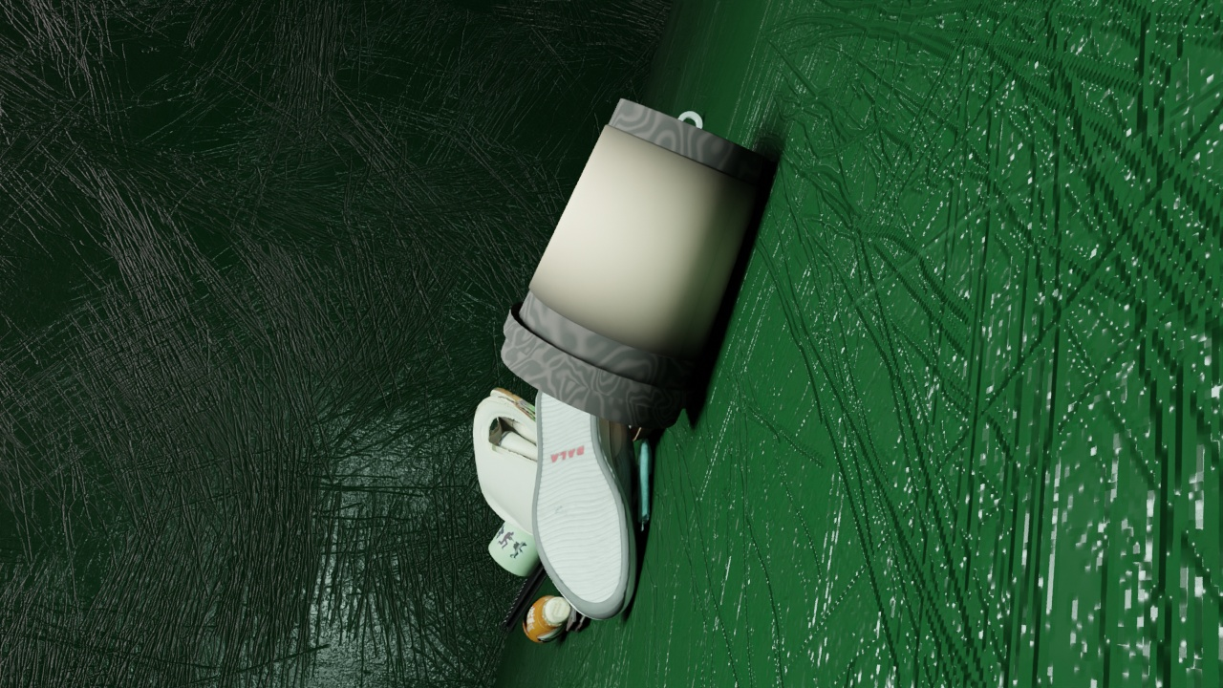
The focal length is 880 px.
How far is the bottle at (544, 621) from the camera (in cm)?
120.6
